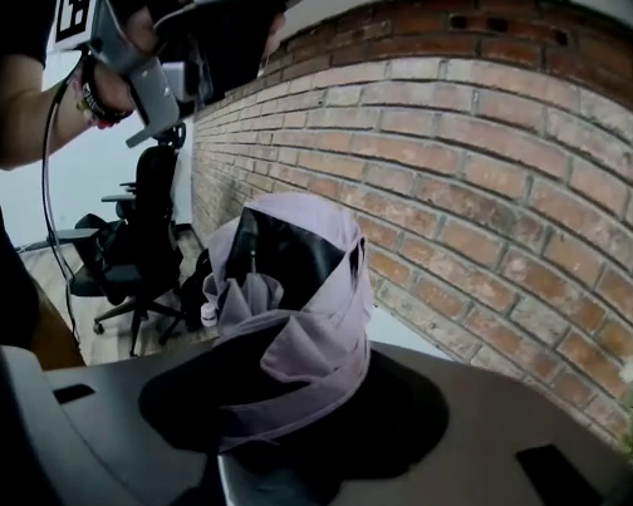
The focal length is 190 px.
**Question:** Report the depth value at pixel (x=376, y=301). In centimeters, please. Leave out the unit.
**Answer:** 45.4

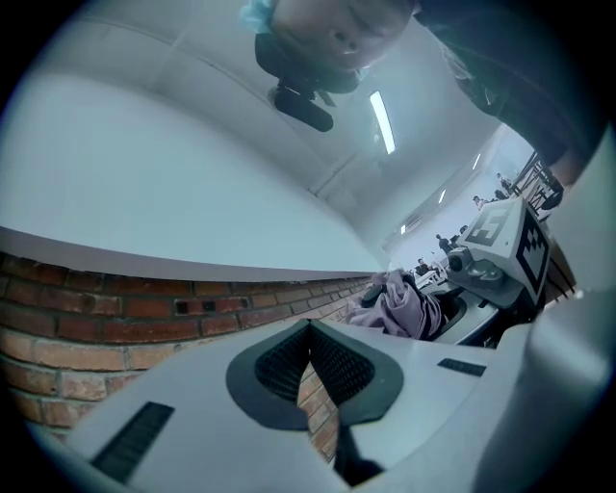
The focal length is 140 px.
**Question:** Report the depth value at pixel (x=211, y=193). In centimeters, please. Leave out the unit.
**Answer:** 46.4

